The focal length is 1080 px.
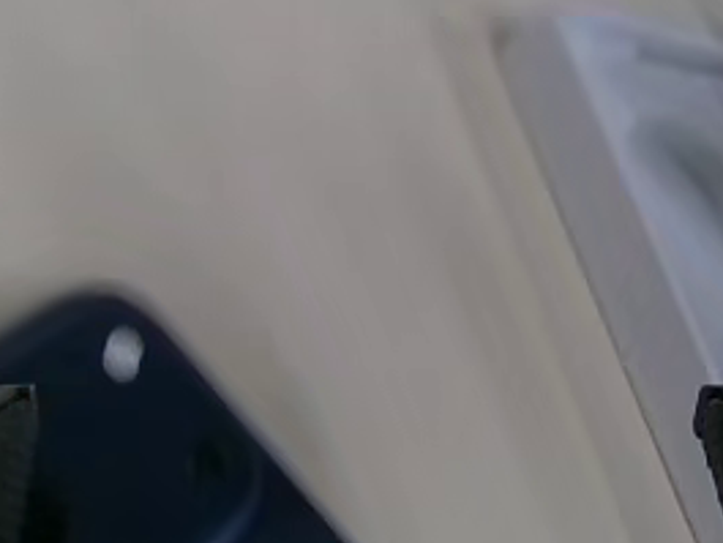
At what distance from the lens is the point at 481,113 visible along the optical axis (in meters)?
0.28

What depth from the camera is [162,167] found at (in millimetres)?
204

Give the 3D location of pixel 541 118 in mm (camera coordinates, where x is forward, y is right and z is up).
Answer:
(289, 47, 40)

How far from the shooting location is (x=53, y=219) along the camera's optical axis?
0.18m

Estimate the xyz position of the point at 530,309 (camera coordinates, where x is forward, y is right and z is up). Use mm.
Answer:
(253, 39, -9)

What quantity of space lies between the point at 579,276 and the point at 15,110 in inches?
5.69

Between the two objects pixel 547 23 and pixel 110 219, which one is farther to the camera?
pixel 547 23

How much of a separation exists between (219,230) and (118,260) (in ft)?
0.08

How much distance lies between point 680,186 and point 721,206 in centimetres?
1.8

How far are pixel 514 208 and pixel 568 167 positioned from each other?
23 mm

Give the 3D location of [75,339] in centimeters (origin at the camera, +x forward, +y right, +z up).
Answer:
(16.1, -4.4, -1.0)

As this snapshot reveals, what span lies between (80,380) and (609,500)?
129mm

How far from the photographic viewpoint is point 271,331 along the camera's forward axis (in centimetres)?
20.2

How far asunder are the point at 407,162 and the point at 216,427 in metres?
0.10

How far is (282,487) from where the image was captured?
0.575ft

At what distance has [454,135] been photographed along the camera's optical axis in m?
0.27

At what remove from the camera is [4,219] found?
17.7 centimetres

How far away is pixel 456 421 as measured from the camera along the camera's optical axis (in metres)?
0.22

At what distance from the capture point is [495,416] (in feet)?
0.75
